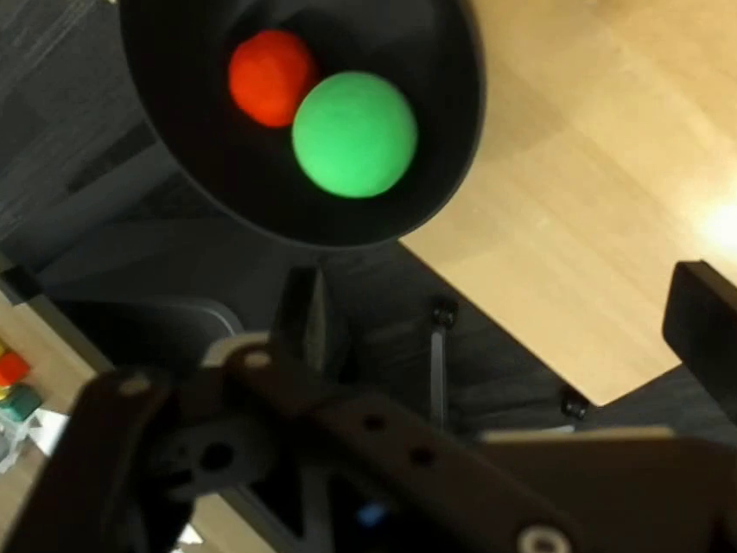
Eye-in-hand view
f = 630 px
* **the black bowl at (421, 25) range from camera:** 11.8 inches
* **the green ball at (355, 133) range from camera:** 11.0 inches
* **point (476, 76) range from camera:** 10.6 inches
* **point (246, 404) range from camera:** 4.4 inches
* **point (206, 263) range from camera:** 49.6 inches
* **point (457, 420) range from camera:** 62.9 inches
